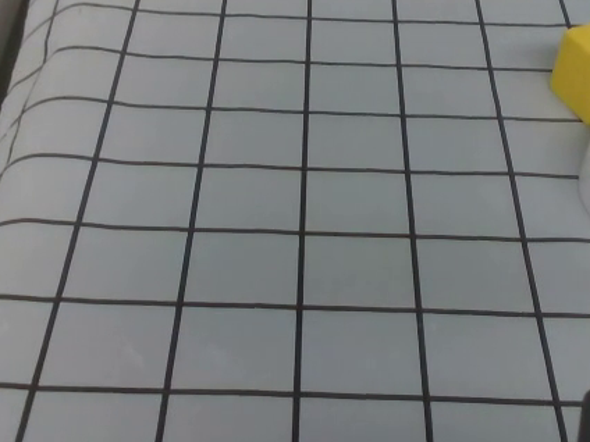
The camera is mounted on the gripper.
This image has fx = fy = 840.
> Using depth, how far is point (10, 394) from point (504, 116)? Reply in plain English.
It comes to 10.9 inches.
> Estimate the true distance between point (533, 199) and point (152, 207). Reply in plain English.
~7.1 inches
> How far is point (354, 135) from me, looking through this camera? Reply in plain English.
17.1 inches or so.
